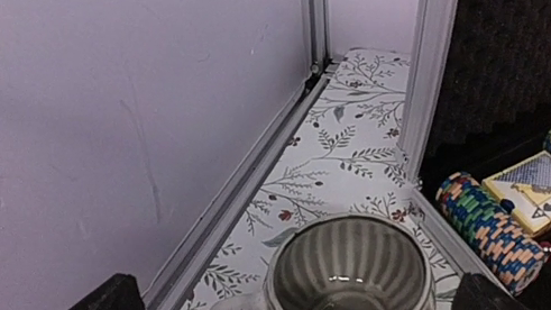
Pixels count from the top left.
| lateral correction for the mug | Right. |
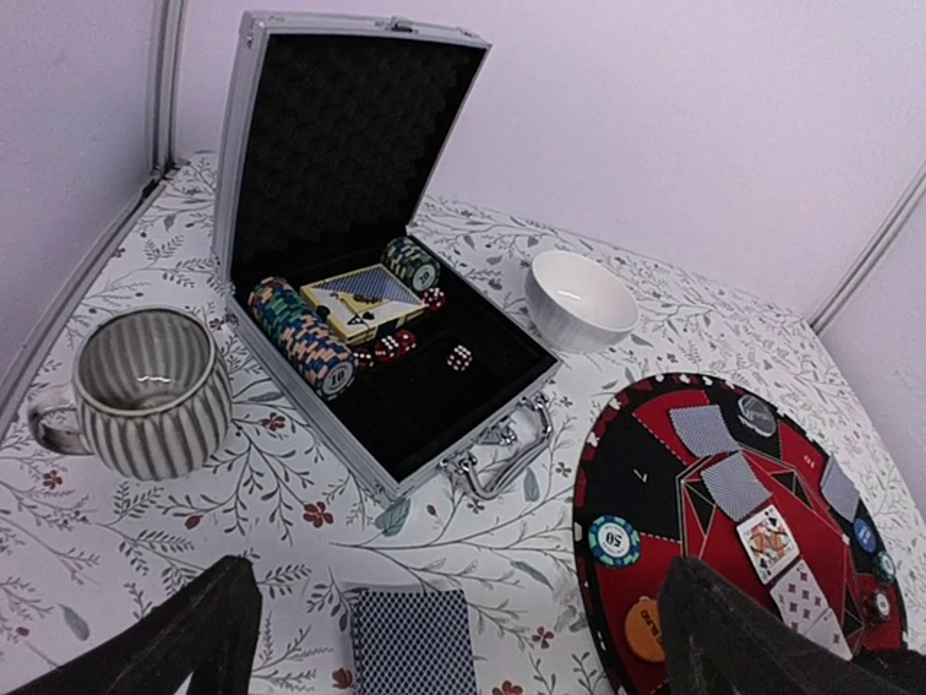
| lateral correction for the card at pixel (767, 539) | Right. |
